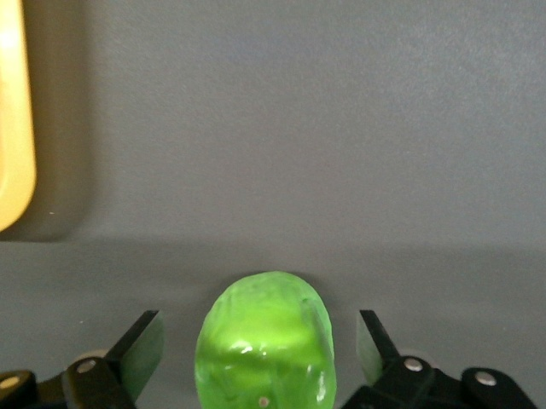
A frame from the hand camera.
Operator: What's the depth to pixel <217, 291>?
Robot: 201 millimeters
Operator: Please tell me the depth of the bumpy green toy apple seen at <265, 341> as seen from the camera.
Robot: 137 millimeters
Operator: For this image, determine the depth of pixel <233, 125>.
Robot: 188 millimeters
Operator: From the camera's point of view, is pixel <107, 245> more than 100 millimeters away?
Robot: yes
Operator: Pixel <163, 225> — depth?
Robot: 196 millimeters
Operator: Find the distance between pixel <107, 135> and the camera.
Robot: 188 millimeters
